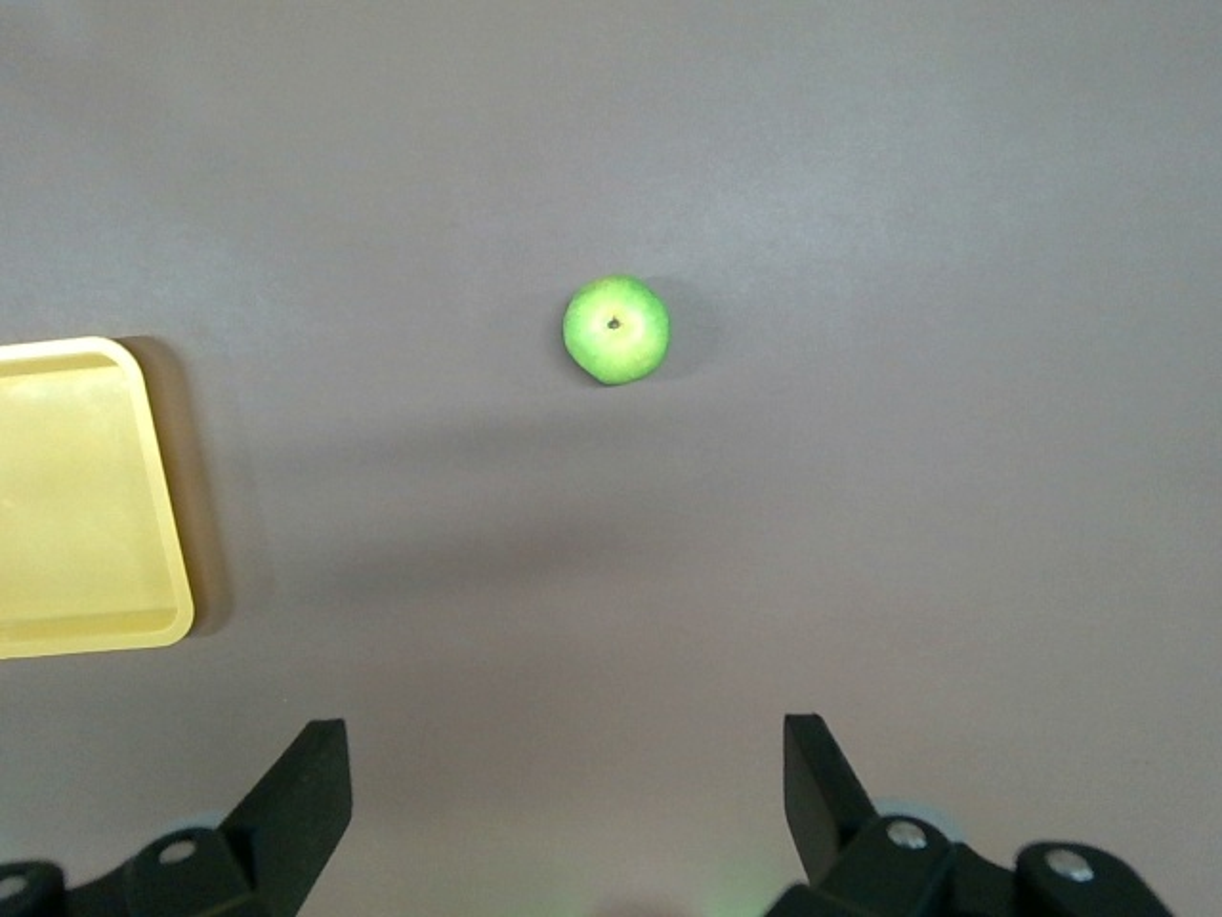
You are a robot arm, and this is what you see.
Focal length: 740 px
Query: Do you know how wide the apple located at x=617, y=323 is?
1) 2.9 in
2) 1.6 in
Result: 1
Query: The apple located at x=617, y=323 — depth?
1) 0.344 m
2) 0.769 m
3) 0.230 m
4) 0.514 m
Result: 4
